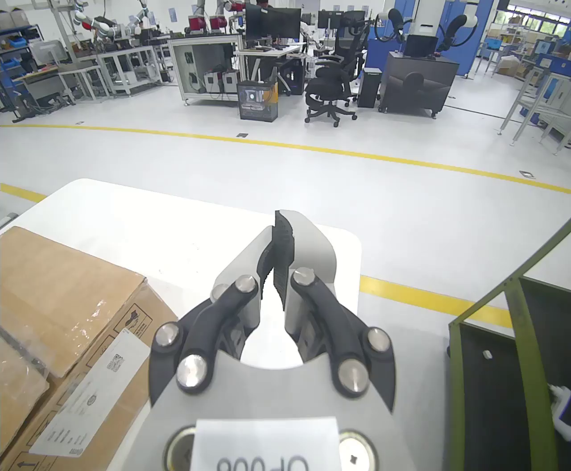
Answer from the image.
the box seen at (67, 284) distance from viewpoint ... 0.8 ft.
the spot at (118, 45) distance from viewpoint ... 12.2 ft.
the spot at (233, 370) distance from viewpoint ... 0.2 ft.
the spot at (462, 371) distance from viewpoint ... 2.2 ft.
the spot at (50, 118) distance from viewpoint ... 11.0 ft.
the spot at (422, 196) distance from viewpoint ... 5.3 ft.
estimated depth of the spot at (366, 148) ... 7.3 ft.
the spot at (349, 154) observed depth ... 7.0 ft.
